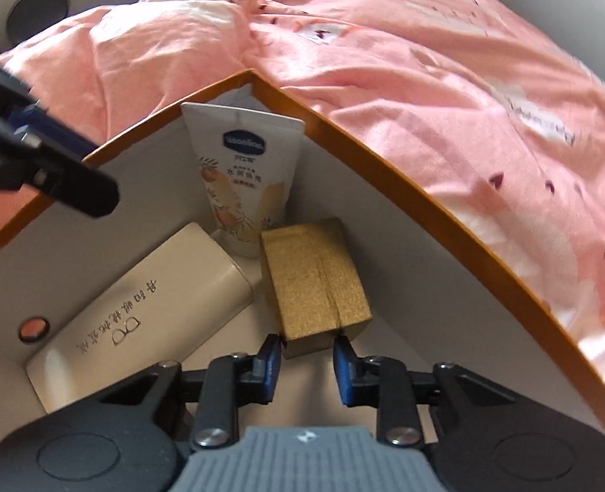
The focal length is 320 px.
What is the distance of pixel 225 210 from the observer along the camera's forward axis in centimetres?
18.3

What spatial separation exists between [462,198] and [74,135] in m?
0.239

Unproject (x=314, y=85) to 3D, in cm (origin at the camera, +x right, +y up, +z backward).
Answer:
(1.0, 14.5, -27.1)

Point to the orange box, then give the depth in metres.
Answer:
(445, 215), 0.110 metres

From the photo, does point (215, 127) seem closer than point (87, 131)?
Yes

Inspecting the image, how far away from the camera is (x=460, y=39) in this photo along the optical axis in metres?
0.380

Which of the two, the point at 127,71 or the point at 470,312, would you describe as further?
the point at 127,71

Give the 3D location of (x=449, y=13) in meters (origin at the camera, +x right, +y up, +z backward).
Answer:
(0.303, 0.495, -0.509)

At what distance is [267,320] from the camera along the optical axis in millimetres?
202

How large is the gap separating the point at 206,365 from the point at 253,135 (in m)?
0.135

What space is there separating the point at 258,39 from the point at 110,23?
0.606 feet

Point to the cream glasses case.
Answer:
[148, 303]

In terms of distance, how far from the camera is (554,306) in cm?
19.1

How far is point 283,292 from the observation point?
139 millimetres

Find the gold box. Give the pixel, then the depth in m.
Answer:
(314,276), 0.143 m

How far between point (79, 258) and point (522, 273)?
0.937ft

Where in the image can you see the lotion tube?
(244, 176)

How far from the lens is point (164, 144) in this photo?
0.144m

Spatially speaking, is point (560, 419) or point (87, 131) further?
point (87, 131)

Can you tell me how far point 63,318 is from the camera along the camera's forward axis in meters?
0.158

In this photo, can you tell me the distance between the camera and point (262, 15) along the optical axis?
39.0cm
